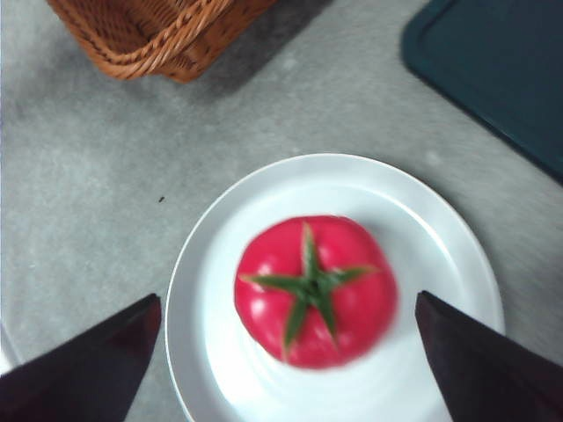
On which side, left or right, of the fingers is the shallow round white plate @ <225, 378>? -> Left
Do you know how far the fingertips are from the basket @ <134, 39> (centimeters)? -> 27.5cm
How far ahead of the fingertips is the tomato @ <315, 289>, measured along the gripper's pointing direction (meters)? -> 0.042m
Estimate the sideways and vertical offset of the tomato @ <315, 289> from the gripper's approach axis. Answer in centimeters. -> Right 1.1cm; down 2.1cm
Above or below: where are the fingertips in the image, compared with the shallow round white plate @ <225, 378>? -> Above
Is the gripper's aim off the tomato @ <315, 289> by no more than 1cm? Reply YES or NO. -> NO
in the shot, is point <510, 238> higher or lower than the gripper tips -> Higher
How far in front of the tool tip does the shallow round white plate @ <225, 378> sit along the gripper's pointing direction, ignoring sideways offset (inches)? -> 3.2in
